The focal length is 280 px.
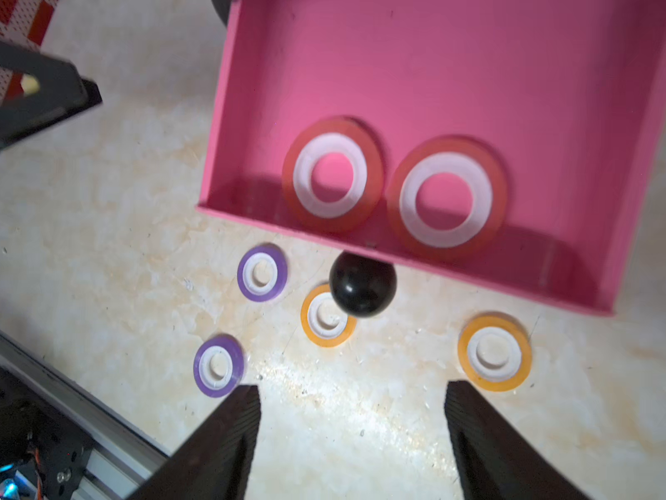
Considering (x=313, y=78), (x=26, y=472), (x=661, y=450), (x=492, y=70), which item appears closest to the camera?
(x=492, y=70)

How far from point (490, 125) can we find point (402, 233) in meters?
0.063

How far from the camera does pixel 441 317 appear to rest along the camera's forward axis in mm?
247

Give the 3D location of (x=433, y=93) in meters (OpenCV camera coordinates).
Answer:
(0.051, -0.073, 0.136)

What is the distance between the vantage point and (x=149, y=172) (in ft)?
1.229

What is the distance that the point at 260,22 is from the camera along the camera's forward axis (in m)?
0.149

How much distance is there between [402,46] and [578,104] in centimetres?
8.4

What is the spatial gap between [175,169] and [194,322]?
0.179 metres

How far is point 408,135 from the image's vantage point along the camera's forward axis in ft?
0.463

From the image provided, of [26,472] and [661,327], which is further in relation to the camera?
[26,472]

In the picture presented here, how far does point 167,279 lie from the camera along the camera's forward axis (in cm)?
34.5

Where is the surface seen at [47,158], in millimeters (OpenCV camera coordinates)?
(-424, -126, 439)

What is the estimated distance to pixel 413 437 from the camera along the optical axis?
0.798 feet

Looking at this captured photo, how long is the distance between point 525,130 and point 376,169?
70 mm

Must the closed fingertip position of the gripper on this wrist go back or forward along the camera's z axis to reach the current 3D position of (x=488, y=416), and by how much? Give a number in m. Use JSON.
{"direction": "back", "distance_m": 0.019}

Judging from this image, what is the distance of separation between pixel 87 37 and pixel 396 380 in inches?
25.03

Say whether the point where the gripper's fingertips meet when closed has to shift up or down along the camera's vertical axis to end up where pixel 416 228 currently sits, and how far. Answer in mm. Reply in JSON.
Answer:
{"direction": "up", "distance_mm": 59}

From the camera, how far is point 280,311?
296mm

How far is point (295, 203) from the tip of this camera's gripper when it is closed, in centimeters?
9.9

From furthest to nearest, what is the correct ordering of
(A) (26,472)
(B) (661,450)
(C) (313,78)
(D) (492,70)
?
(A) (26,472), (B) (661,450), (C) (313,78), (D) (492,70)

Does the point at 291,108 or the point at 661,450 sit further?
the point at 661,450

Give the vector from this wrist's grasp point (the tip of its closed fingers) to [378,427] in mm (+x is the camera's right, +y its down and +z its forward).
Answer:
(36, 100, 157)

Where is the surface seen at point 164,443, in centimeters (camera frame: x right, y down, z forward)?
(-18.3, 19.7, 32.0)

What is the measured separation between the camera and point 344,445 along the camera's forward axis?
26.0cm

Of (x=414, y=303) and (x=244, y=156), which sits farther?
(x=414, y=303)

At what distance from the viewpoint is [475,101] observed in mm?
130

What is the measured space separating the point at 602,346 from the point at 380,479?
8.27 inches
